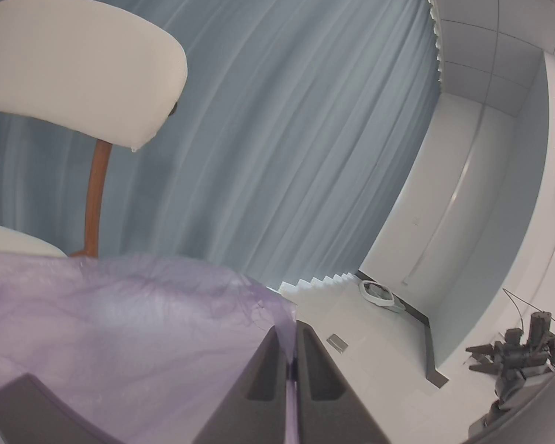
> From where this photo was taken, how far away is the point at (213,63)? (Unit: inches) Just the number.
14.2
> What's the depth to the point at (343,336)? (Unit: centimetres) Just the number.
100.2
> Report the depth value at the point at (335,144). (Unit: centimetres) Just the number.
84.4
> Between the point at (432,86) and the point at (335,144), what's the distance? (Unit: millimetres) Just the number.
1631
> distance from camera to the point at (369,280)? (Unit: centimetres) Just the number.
196.2
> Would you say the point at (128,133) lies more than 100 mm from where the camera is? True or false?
true
